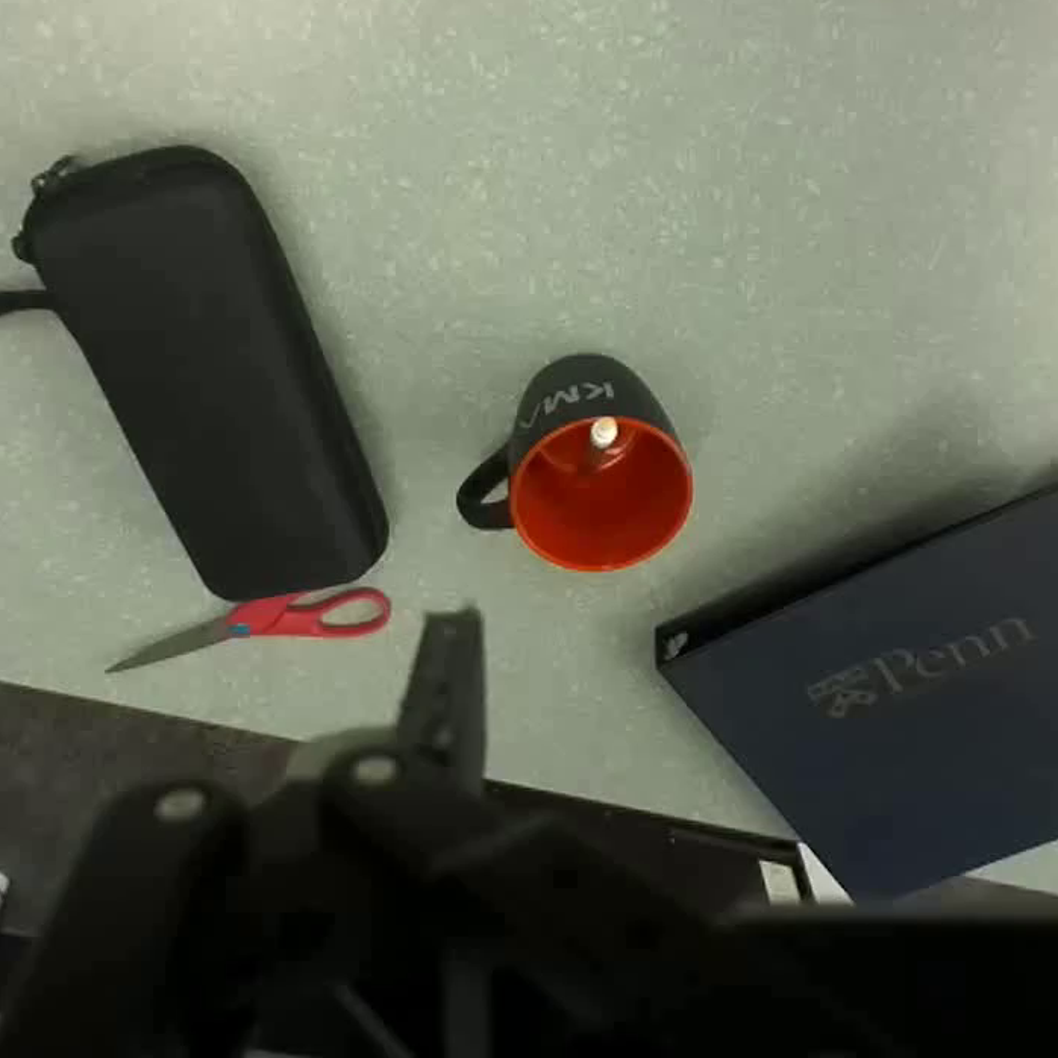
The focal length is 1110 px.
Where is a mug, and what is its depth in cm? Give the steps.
Position in the image: (590, 461)
Endpoints: (514, 423), (678, 530)
Span in the image = sqrt((678 - 514)^2 + (530 - 423)^2) = 196 px
Real span: about 9.9 cm
Distance = focal length * real span / span in the image = 1110 * 9.9 / 196 = 56.1 cm
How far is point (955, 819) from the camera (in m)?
0.706
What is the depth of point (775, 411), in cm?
61.4
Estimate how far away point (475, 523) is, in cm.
56.9
